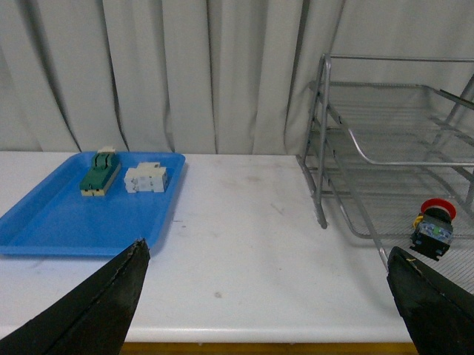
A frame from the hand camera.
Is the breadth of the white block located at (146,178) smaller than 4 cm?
no
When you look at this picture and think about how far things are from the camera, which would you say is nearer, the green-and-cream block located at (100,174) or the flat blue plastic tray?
the flat blue plastic tray
